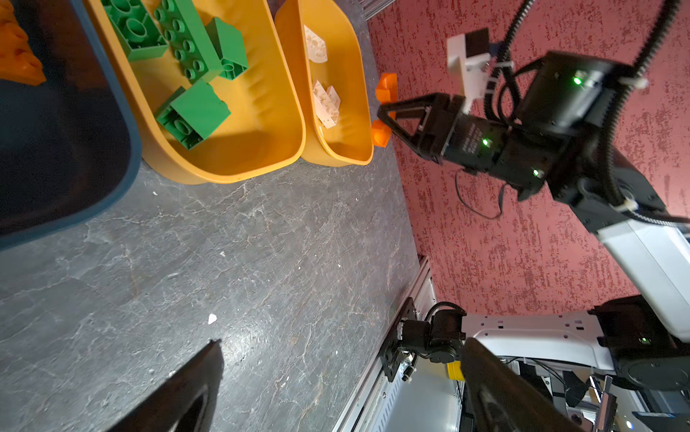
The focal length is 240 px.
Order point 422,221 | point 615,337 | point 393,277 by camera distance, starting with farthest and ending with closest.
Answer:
point 422,221
point 393,277
point 615,337

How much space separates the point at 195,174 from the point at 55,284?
0.365ft

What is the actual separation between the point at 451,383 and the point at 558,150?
0.910 metres

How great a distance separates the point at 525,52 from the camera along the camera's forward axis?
0.558 metres

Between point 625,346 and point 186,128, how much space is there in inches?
22.24

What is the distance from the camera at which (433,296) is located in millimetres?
816

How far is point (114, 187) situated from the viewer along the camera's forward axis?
5.63 inches

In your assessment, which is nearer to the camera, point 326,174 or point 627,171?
point 627,171

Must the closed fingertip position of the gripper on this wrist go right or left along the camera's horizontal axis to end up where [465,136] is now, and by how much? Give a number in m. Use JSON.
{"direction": "right", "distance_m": 0.140}

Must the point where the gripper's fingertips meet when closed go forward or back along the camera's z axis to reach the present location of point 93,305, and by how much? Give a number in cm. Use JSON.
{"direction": "forward", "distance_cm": 7.9}

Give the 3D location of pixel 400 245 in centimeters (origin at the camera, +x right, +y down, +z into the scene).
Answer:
(15.8, 7.8, 65.2)

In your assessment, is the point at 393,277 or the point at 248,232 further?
the point at 393,277

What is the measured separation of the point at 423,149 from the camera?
292 millimetres

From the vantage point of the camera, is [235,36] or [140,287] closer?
[140,287]

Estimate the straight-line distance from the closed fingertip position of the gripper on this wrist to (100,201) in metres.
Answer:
0.152

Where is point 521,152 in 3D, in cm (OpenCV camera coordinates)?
(19.2, -6.2, 25.9)

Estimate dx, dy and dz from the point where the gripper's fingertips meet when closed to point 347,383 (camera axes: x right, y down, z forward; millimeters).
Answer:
(8, 209, 301)

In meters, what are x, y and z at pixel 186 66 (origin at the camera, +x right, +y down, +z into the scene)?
(-0.153, -0.136, 0.237)

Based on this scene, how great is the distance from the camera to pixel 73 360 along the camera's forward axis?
0.163 meters

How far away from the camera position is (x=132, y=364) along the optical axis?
0.613 feet

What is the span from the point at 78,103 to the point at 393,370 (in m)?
0.582

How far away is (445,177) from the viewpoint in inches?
28.26

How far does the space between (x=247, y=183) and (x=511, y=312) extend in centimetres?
82.8

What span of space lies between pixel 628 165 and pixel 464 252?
1.826 feet

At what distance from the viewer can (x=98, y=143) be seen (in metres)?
0.170

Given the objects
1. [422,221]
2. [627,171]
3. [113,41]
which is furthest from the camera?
[422,221]

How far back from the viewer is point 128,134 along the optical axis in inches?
5.90
